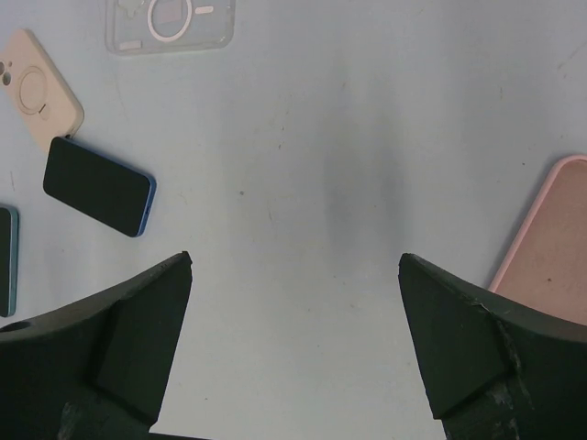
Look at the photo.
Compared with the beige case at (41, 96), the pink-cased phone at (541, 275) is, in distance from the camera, closer.
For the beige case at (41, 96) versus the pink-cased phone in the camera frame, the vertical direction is up.
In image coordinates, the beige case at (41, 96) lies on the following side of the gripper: left.
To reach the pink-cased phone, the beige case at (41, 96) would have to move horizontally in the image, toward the right.
